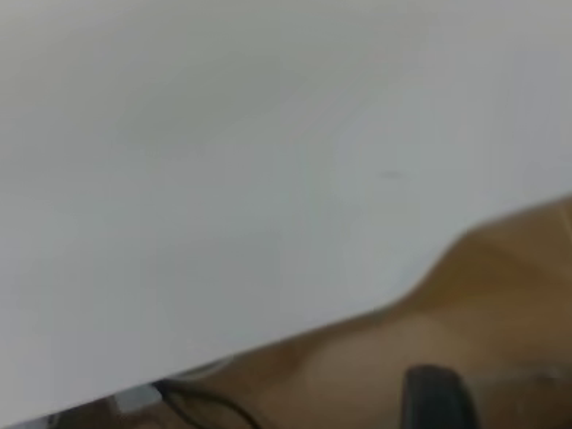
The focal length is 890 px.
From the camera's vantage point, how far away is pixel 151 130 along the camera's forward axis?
0.445 metres

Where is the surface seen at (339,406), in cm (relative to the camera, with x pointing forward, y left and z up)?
(124.4, -7.4, -26.8)

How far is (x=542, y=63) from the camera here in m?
0.444

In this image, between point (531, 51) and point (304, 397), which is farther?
point (304, 397)

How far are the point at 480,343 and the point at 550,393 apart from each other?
11.3cm

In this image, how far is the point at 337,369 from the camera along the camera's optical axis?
4.106 ft

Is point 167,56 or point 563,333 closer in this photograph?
point 167,56

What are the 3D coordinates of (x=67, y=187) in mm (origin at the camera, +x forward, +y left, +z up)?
(441, 107, 13)

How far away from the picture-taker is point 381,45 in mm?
449

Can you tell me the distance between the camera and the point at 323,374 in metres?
1.252

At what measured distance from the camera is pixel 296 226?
433 millimetres

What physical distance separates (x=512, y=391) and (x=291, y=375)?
305mm

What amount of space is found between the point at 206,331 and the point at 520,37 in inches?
8.37

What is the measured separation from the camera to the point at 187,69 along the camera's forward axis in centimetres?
45.0

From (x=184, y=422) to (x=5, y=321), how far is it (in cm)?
85.5

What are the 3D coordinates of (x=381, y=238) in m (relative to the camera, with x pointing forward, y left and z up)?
(0.430, -0.046, -0.012)

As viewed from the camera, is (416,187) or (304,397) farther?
(304,397)

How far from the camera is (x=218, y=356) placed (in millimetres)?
420

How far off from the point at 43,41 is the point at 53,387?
173mm

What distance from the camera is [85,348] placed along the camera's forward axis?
1.395 feet

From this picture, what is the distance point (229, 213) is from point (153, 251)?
4.1 centimetres
